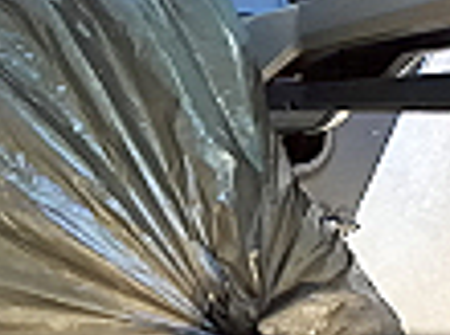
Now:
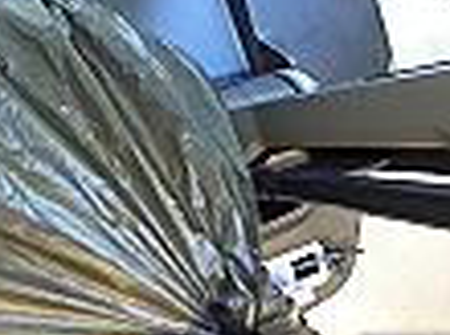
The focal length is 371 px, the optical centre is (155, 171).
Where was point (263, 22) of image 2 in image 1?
out of view
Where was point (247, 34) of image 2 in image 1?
out of view
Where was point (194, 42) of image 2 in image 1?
out of view
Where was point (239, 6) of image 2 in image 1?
out of view
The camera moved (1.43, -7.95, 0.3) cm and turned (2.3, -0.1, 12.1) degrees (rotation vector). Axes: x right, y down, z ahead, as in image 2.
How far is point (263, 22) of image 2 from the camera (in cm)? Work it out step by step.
Match in image 1: out of view, so can't triangulate
Estimated depth ≈ 50.8 cm
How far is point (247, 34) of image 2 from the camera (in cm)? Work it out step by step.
Match in image 1: out of view, so can't triangulate
Estimated depth ≈ 51.0 cm
